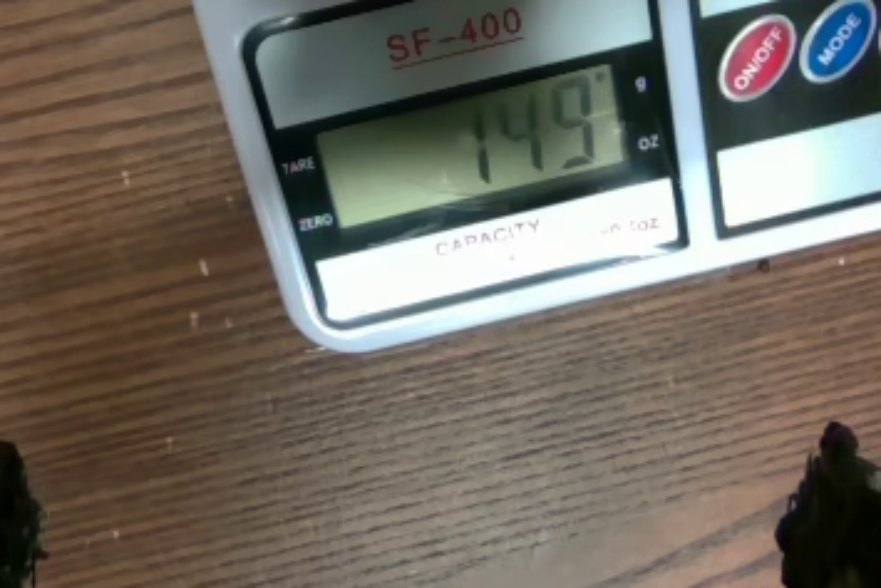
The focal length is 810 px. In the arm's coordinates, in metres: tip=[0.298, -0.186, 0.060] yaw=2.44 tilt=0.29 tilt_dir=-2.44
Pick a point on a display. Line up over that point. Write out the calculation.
Display: pixel (477, 157)
Going straight down, the gripper lands at: (409, 340)
Gap right in the image ~ 0.012 m
Gap up in the image ~ 0.034 m
Image right, in the arm's axes = (cos(yaw), sin(yaw)) = (cos(2.44), sin(2.44)) = (-0.764, 0.645)
Image up, in the arm's axes = (-sin(yaw), cos(yaw)) = (-0.645, -0.764)
Move = gap right * image right + gap up * image up = 0.012 * (-0.764, 0.645) + 0.034 * (-0.645, -0.764) = (-0.031, -0.018) m
New position = tip + move = (0.298, -0.186) + (-0.031, -0.018) = (0.267, -0.204) m
Distance to move = sqrt((-0.031)**2 + (-0.018)**2) = 0.036 m
Already lined up (within 0.02 m)? 0.036 >= 0.02, so no
